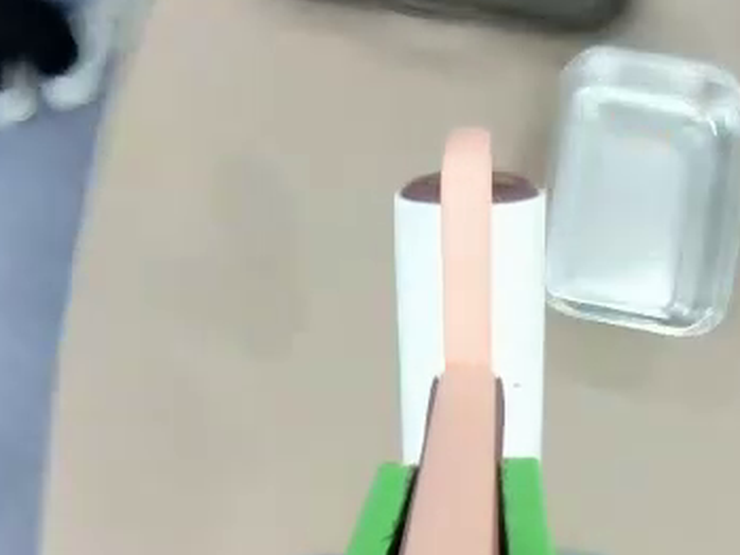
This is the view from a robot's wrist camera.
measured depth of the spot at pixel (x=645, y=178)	535 millimeters
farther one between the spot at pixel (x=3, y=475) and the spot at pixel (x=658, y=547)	the spot at pixel (x=3, y=475)
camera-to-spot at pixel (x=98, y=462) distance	574 millimeters
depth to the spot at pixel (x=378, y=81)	567 millimeters
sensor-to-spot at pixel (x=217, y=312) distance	569 millimeters
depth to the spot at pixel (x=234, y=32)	585 millimeters
